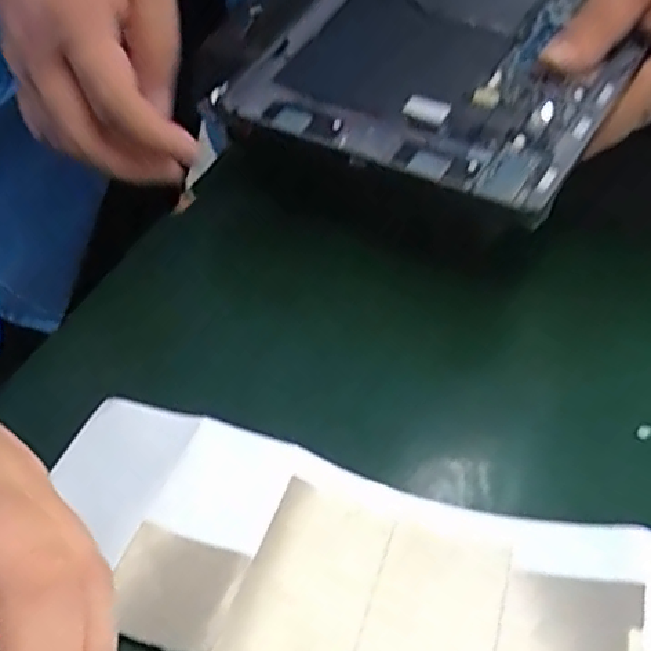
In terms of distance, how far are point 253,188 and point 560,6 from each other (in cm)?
17.0

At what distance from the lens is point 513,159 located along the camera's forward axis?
368mm

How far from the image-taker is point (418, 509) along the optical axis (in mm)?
277

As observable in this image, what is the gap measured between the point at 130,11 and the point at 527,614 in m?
0.286

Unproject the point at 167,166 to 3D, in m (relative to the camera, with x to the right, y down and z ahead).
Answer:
(-0.071, -0.070, 0.354)

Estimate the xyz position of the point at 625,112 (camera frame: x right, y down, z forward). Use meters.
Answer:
(0.134, -0.094, 0.393)

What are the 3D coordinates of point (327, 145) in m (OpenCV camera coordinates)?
(-0.001, -0.080, 0.375)

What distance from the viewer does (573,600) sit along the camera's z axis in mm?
247

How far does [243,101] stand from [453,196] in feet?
0.373

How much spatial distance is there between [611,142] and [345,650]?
29.2 centimetres

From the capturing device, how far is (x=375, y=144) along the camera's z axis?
1.215ft

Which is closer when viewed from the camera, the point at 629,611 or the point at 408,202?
the point at 629,611

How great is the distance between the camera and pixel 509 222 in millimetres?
346

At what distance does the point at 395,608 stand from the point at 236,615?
0.053m

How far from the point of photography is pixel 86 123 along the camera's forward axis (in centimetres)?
34.6

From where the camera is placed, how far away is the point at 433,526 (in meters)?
0.272

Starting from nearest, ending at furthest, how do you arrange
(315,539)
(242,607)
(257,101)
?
(242,607) → (315,539) → (257,101)

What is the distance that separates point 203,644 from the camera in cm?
22.0

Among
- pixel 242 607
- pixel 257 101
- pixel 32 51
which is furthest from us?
pixel 257 101

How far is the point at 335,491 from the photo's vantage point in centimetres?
27.7

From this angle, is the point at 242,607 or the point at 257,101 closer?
the point at 242,607

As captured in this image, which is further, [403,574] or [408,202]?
[408,202]

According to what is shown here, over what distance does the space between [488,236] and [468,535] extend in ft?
0.459
